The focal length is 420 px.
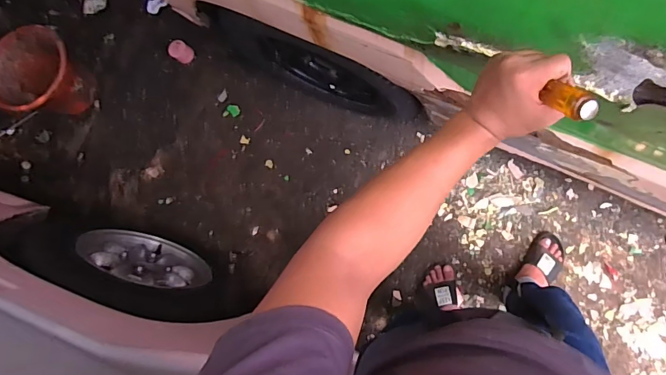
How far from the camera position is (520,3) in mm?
400

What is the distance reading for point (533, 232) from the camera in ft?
4.100

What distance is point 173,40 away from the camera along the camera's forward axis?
1.445 metres

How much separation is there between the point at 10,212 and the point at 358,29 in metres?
0.890

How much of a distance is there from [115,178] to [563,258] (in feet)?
4.792

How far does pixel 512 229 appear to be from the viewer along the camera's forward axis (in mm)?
1265

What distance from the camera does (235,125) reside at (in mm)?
1421

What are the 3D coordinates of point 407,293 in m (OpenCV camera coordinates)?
(0.238, 0.332, 1.314)

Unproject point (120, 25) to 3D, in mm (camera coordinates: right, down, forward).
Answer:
(-699, -544, 1504)

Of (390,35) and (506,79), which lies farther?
(390,35)

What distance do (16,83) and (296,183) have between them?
91.1 cm

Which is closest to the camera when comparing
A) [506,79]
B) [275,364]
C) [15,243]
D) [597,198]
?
[275,364]

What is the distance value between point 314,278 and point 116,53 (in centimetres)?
145.5

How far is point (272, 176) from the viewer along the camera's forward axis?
140.9cm

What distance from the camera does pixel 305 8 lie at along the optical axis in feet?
2.158

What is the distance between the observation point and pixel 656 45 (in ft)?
1.202

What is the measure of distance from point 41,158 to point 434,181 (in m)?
1.547

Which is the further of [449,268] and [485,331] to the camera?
[449,268]

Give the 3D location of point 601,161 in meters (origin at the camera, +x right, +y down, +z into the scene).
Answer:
(0.495, -0.047, 0.725)

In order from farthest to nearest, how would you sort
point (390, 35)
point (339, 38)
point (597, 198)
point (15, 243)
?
1. point (597, 198)
2. point (15, 243)
3. point (339, 38)
4. point (390, 35)

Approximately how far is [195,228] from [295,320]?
1.221 metres

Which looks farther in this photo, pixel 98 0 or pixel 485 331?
pixel 98 0

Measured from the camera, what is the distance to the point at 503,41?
47.6 centimetres
